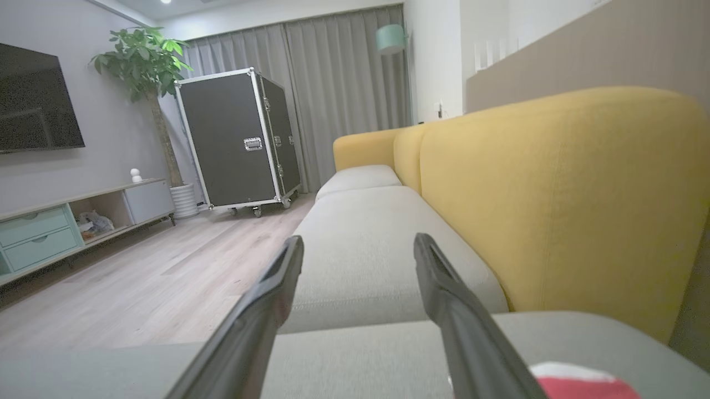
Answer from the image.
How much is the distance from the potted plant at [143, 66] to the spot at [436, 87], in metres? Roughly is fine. 2.7 meters
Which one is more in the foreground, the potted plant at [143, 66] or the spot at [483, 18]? the spot at [483, 18]
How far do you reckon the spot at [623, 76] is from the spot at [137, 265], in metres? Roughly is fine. 2.5 meters
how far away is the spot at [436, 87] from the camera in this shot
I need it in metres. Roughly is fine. 2.1 meters
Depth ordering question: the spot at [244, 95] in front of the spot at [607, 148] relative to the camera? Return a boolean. false
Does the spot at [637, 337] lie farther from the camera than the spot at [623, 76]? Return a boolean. false
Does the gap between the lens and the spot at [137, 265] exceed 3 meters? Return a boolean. false
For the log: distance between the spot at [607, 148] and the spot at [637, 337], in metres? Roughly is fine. 0.3 meters
